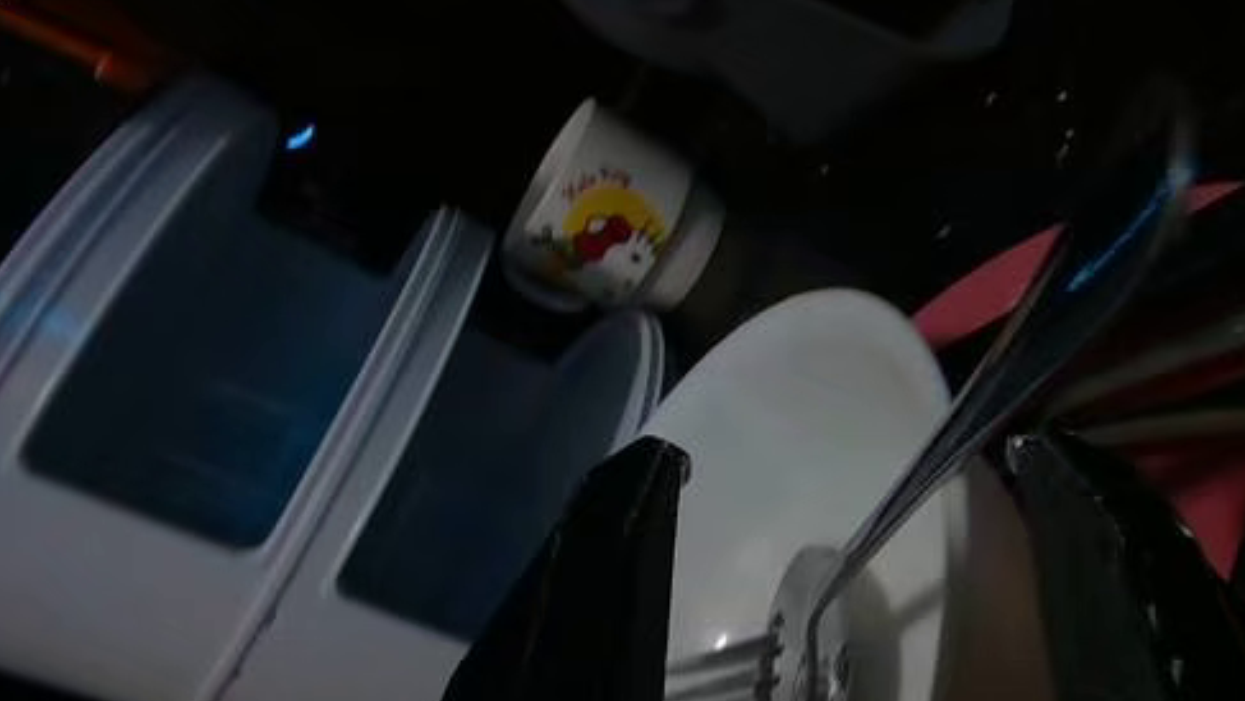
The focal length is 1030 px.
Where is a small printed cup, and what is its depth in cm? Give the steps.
Pixel: (617, 228)
Endpoints: (532, 180), (692, 285)
Size in pixels = sqrt((692 - 532)**2 + (285 - 180)**2) = 191 px
True size ~ 8.6 cm
Distance = focal length * true size / size in pixels = 1030 * 8.6 / 191 = 46.4 cm
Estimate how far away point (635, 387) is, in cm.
41.5
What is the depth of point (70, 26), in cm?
35.8
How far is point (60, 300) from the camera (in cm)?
33.3
